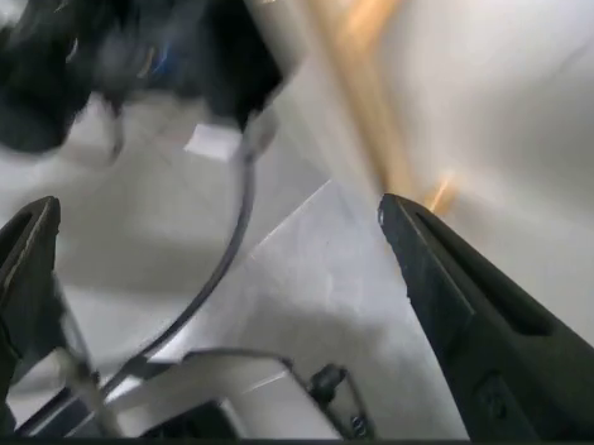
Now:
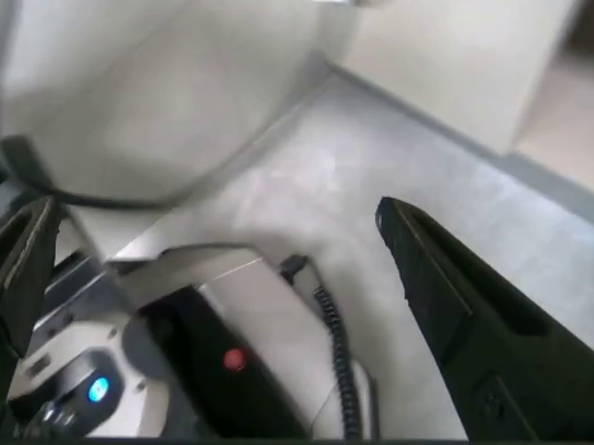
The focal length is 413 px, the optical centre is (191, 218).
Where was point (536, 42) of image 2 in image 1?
[488, 213]
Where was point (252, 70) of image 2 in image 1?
[230, 182]
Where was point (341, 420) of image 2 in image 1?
out of view
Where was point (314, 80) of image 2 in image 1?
[309, 179]
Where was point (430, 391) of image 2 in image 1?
out of view
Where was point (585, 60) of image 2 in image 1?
out of view
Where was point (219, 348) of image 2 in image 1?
out of view
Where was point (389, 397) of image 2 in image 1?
out of view
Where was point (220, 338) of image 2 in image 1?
out of view
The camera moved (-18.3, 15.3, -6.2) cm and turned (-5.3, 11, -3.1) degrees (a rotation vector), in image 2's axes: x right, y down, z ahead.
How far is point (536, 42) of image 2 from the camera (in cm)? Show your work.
Same point in image 1: (488, 213)
Lens distortion: small
With the camera's turn undone = (488, 213) rotated by (5.3, -11, 3.1) degrees = (383, 190)
Disparity in x = 383 − 536 = -153 px
Pixels from centre = 383 − 191 = 192 px
Depth = (focal length × move right − pixels from centre × move ahead) / disparity = (413 × (-18.3) − 192 × (-6.2)) / (-153) = (-7557.9 − (-1190.4)) / (-153) = -6367.5 / (-153) = 41.6 cm
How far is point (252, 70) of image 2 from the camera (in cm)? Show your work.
Same point in image 1: (230, 182)
Lens distortion: small
With the camera's turn undone = (230, 182) rotated by (5.3, -11, 3.1) degrees = (153, 143)
Disparity in x = 153 − 252 = -99 px
Pixels from centre = 153 − 191 = -38 px
Depth = (focal length × move right − pixels from centre × move ahead) / disparity = (413 × (-18.3) − (-38) × (-6.2)) / (-99) = (-7557.9 − 235.6) / (-99) = -7793.5 / (-99) = 78.7 cm
